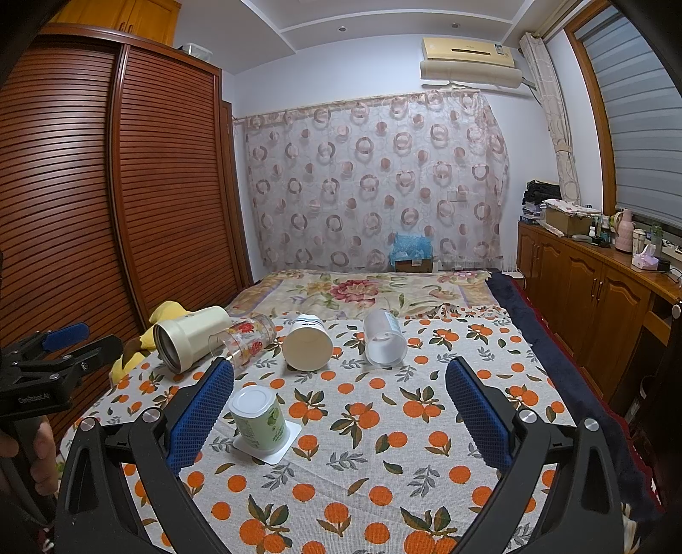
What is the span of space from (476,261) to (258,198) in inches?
80.97

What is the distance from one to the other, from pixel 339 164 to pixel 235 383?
209.9 centimetres

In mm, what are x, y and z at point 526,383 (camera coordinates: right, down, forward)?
(248, 128, 267)

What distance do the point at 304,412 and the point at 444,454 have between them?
0.554ft

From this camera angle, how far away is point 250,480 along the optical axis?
0.644 ft

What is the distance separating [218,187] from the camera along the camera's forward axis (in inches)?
50.95

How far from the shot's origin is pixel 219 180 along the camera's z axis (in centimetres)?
128.6

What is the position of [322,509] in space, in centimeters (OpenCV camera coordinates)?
(-1.5, 19.3, 16.7)

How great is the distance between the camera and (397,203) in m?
2.09

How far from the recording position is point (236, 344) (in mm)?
361

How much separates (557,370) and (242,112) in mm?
2983

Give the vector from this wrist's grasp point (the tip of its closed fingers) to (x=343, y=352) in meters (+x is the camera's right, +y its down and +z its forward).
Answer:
(0.005, 0.066, 0.276)

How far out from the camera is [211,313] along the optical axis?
0.43m

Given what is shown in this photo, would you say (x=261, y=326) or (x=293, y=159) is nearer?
(x=261, y=326)

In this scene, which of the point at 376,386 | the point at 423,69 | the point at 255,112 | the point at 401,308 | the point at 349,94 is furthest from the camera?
the point at 255,112

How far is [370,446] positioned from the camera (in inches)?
9.16

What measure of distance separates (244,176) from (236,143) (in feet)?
1.16

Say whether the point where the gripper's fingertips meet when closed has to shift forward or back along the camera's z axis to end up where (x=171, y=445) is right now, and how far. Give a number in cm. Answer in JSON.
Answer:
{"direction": "back", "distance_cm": 7.3}

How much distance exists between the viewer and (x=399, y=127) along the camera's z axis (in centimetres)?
184.7

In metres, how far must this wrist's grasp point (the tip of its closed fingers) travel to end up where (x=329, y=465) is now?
0.16

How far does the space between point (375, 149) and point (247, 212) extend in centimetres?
132.4

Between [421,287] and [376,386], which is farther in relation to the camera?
[421,287]

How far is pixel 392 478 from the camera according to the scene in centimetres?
19.2

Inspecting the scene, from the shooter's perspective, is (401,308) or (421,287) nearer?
(401,308)

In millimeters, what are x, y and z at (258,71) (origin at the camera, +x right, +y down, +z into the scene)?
(-818, -2169, 1876)

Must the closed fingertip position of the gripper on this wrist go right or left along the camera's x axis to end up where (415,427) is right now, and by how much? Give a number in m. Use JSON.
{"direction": "right", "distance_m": 0.082}

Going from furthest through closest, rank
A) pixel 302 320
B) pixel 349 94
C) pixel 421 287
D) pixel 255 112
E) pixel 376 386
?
pixel 255 112 > pixel 349 94 > pixel 421 287 > pixel 302 320 > pixel 376 386
